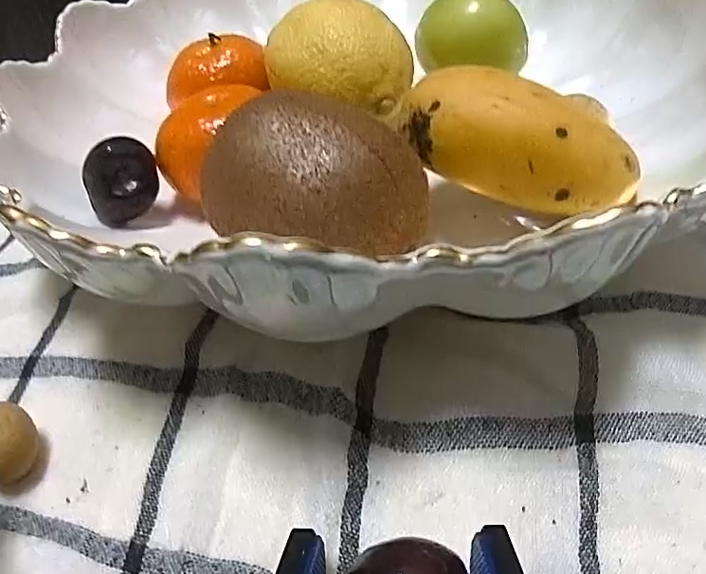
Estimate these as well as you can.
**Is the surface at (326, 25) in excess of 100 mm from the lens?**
yep

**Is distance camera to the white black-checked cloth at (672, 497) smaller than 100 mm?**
nope

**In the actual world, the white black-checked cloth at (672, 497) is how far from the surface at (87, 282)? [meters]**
approx. 0.158 m

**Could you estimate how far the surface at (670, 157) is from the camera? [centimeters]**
approx. 17.9 cm

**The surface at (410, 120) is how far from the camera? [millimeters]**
approx. 161 mm

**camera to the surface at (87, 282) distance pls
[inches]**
approx. 5.4 in

